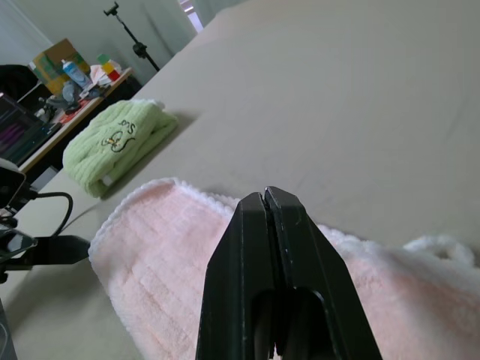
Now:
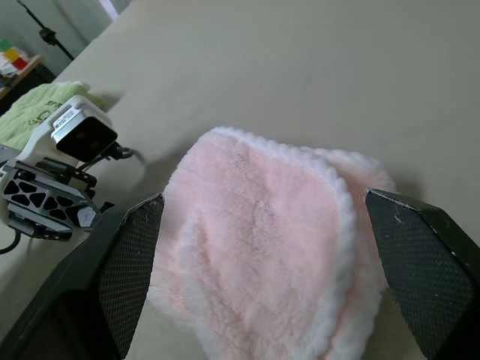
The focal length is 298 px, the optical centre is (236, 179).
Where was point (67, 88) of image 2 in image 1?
[142, 107]
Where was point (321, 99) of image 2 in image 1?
out of view
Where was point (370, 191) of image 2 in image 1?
on the gripper
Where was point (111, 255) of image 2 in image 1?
on the gripper
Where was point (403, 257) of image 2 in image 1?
on the gripper
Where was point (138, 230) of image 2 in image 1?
on the gripper
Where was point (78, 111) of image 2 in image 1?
moved
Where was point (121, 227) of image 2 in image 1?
on the gripper
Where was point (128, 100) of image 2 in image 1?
[203, 123]
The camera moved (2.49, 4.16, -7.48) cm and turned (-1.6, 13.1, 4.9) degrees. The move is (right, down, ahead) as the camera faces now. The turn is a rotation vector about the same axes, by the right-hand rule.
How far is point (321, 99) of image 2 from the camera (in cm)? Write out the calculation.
In image 1: out of view, so can't triangulate
Depth ≈ 26.3 cm
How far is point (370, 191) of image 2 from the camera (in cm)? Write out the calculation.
In image 1: it moves with the camera, so can't triangulate
Depth ≈ 9.9 cm
